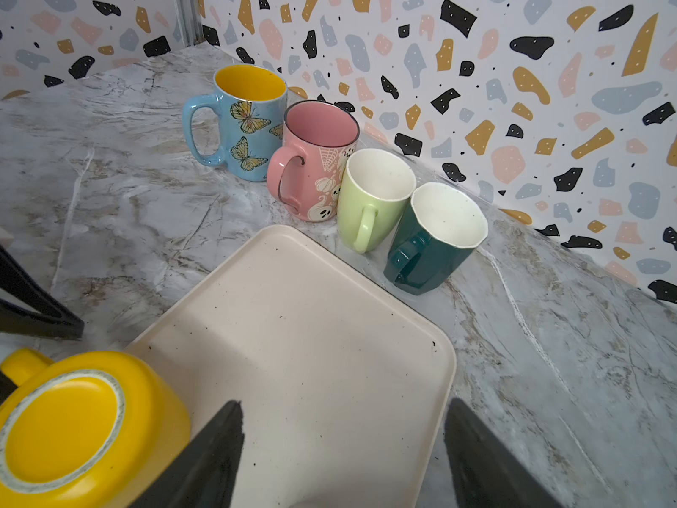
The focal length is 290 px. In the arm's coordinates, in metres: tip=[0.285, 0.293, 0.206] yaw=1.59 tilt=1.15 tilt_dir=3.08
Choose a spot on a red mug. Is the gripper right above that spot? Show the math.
Red mug: at (321, 131)
Spot straight below the gripper: (300, 464)
Error right in the image ≈ -0.008 m (measured parallel to the ground, though from here the point appears right of the landing spot)
Error up in the image ≈ 0.321 m
Image right, in the arm's axes = (cos(yaw), sin(yaw)) = (cos(1.59), sin(1.59)) = (-0.019, 1.000)
Image up, in the arm's axes = (-sin(yaw), cos(yaw)) = (-1.000, -0.019)
Move = error right × image right + error up × image up = -0.008 × (-0.019, 1.000) + 0.321 × (-1.000, -0.019) = (-0.321, -0.014) m
Goal = tip + move = (0.285, 0.293) + (-0.321, -0.014) = (-0.036, 0.279) m
Distance to move = √((-0.321)² + (-0.014)²) = 0.321 m
Lined up (within 0.02 m)? 0.321 ≥ 0.02, so no
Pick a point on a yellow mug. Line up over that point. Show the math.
Yellow mug: at (90, 429)
Spot straight below the gripper: (300, 464)
Error right in the image ≈ -0.125 m
Error up in the image ≈ 0.008 m
Image right, in the arm's axes = (cos(yaw), sin(yaw)) = (cos(1.59), sin(1.59)) = (-0.019, 1.000)
Image up, in the arm's axes = (-sin(yaw), cos(yaw)) = (-1.000, -0.019)
Move = error right × image right + error up × image up = -0.125 × (-0.019, 1.000) + 0.008 × (-1.000, -0.019) = (-0.006, -0.125) m
Goal = tip + move = (0.285, 0.293) + (-0.006, -0.125) = (0.279, 0.168) m
Distance to move = √((-0.006)² + (-0.125)²) = 0.125 m
Already lined up (within 0.02 m)? 0.125 ≥ 0.02, so no
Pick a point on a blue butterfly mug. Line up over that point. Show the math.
Blue butterfly mug: at (259, 85)
Spot straight below the gripper: (300, 464)
Error right in the image ≈ -0.095 m
Error up in the image ≈ 0.380 m
Image right, in the arm's axes = (cos(yaw), sin(yaw)) = (cos(1.59), sin(1.59)) = (-0.019, 1.000)
Image up, in the arm's axes = (-sin(yaw), cos(yaw)) = (-1.000, -0.019)
Move = error right × image right + error up × image up = -0.095 × (-0.019, 1.000) + 0.380 × (-1.000, -0.019) = (-0.378, -0.102) m
Goal = tip + move = (0.285, 0.293) + (-0.378, -0.102) = (-0.093, 0.191) m
Distance to move = √((-0.378)² + (-0.102)²) = 0.392 m
Already lined up (within 0.02 m)? 0.392 ≥ 0.02, so no
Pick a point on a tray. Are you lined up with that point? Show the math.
Tray: at (287, 335)
Spot straight below the gripper: (300, 464)
Error right in the image ≈ -0.023 m
Error up in the image ≈ 0.102 m
Image right, in the arm's axes = (cos(yaw), sin(yaw)) = (cos(1.59), sin(1.59)) = (-0.019, 1.000)
Image up, in the arm's axes = (-sin(yaw), cos(yaw)) = (-1.000, -0.019)
Move = error right × image right + error up × image up = -0.023 × (-0.019, 1.000) + 0.102 × (-1.000, -0.019) = (-0.102, -0.025) m
Goal = tip + move = (0.285, 0.293) + (-0.102, -0.025) = (0.183, 0.268) m
Distance to move = √((-0.102)² + (-0.025)²) = 0.105 m
Lined up (within 0.02 m)? 0.105 ≥ 0.02, so no
